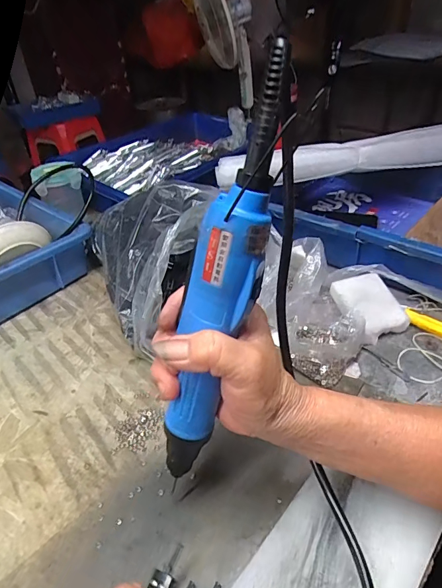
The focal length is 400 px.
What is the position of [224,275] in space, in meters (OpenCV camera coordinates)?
(0.002, -0.010, 0.210)

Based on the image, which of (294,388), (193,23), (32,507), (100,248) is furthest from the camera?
(193,23)

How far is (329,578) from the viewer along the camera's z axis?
26.6 centimetres

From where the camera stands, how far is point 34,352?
0.471 m

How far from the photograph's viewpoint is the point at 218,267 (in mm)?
210

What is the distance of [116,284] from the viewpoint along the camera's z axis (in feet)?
1.592

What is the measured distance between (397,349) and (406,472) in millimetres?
200

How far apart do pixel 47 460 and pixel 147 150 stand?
24.90 inches

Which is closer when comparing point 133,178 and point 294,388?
point 294,388

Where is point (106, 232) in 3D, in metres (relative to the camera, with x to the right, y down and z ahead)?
(-0.153, -0.082, 0.531)

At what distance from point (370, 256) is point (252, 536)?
346 millimetres

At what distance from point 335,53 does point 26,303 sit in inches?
54.92

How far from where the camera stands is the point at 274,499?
0.317 metres

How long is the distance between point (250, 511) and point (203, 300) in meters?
0.196

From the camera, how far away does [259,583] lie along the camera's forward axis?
26.7 cm

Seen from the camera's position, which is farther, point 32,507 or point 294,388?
point 32,507

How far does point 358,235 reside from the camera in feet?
1.616

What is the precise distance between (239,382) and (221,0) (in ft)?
4.978

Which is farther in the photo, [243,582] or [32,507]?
[32,507]

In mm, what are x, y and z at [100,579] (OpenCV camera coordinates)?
(-85, 203, 283)

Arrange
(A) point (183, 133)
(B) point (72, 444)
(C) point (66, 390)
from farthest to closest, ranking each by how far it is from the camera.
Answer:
(A) point (183, 133) > (C) point (66, 390) > (B) point (72, 444)

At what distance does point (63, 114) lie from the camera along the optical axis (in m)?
1.739

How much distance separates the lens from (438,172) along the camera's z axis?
1.986 feet
